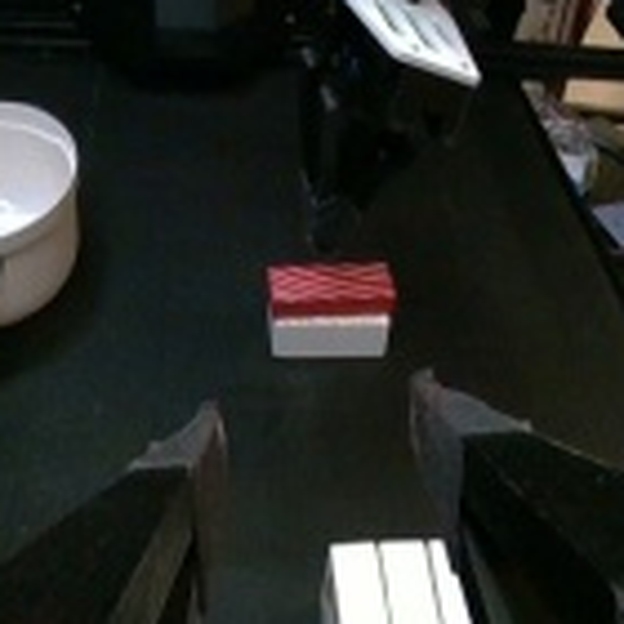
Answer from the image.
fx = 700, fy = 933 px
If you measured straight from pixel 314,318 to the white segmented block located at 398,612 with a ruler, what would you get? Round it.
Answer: 0.17 meters.
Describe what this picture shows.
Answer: A red and white block sits on a dark surface between two dark gripper fingers, with a white round container on the left, a black device with a white slotted top above, and a white grooved object at the bottom.
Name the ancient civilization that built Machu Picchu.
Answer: Machu Picchu was built by the Inca civilization.
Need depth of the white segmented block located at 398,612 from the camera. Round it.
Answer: 0.31 meters.
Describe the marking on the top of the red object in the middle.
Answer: Pale crisscrossing lines
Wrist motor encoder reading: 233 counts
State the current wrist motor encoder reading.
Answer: The wrist motor encoder reads 233 counts.
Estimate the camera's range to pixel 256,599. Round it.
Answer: 0.35 meters.
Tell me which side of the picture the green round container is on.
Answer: The round container is on the left side, but it is white, not green.
